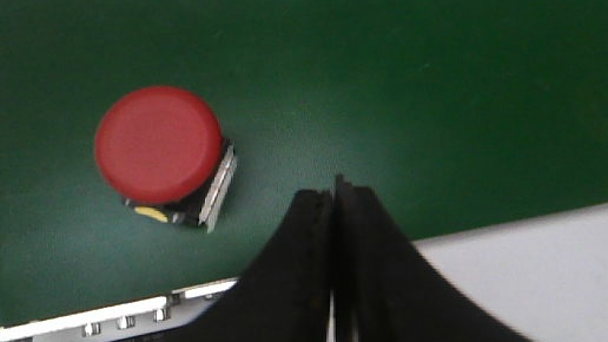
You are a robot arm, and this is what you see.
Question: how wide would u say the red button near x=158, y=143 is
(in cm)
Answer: Maybe 4.2 cm.

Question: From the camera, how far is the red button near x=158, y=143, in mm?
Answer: It's 204 mm away.

